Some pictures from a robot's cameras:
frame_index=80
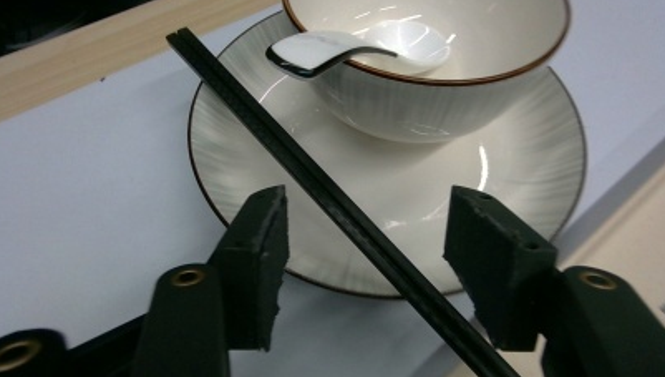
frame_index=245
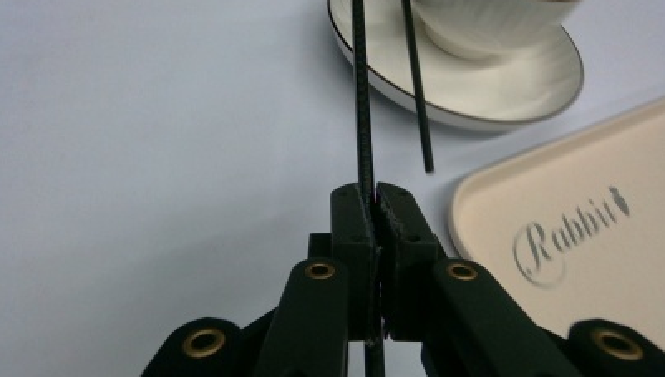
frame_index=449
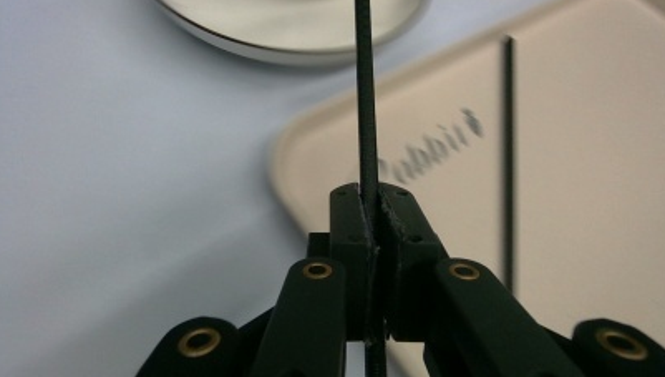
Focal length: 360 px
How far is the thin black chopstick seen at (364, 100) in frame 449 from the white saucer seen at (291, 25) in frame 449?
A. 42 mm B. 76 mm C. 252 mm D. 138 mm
D.
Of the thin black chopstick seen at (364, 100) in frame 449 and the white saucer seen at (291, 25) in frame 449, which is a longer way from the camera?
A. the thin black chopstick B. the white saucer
B.
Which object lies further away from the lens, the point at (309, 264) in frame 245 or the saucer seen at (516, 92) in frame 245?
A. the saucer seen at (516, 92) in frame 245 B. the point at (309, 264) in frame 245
A.
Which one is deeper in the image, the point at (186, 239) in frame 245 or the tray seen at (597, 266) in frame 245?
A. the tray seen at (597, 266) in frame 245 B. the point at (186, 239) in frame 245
A.
